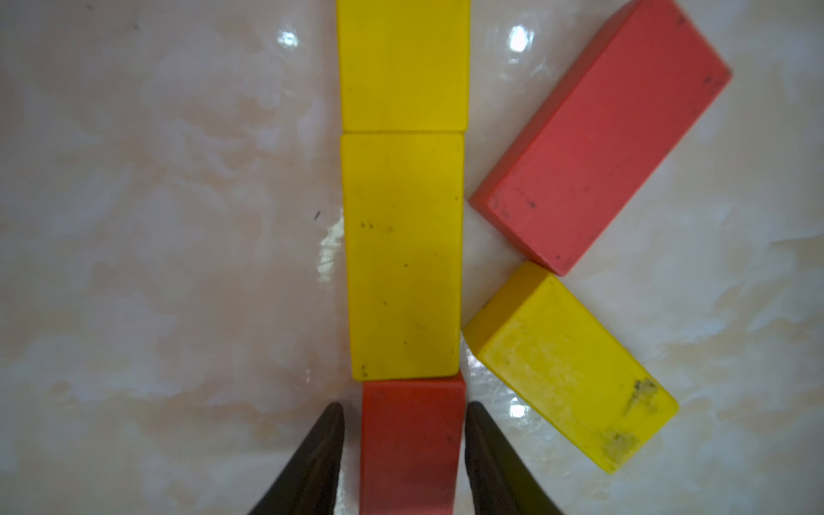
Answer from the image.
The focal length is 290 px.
Q: fingertip offset to the slanted red block at (602, 133) in gripper frame? No need to be exact.
5cm to the right; 8cm up; 1cm forward
Q: fingertip offset to the slanted yellow block at (567, 374) in gripper frame? No need to be exact.
5cm to the right; 2cm up; 0cm back
